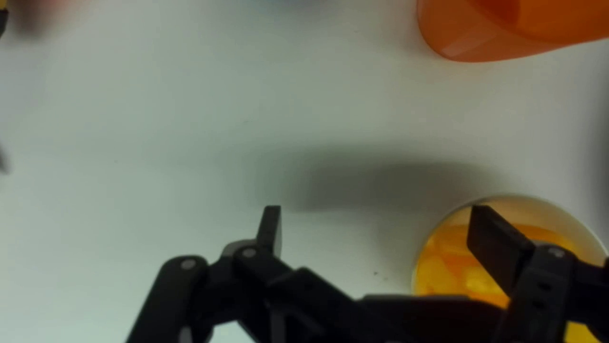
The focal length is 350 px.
Taking depth into account, what's the distance between the spot at pixel x=338, y=326 and the tabletop at x=181, y=124?
=> The distance is about 14.9 centimetres.
what depth is the spot at pixel x=463, y=256 at
=> Roughly 18.1 centimetres.
Check: the tabletop at x=181, y=124 nearer than 9 centimetres to camera? Write 1 for yes and 0 for no.
=> 0
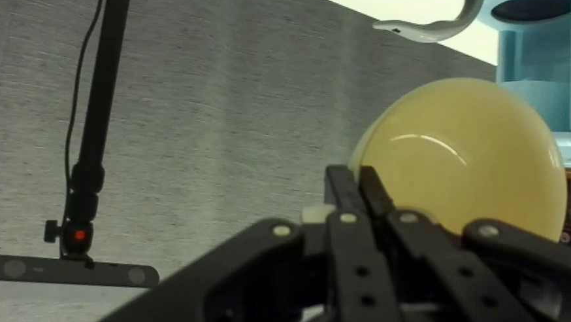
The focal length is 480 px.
Taking depth into account, what's the distance between the bowl at x=470, y=154 and the spot at pixel x=192, y=241?
=> The distance is about 80.8 centimetres.
what depth is the spot at pixel x=51, y=110 at
=> Roughly 76.2 centimetres.
Check: the spot at pixel x=348, y=0 nearer than 90 centimetres to camera? Write 1 for yes and 0 for no.
=> 1
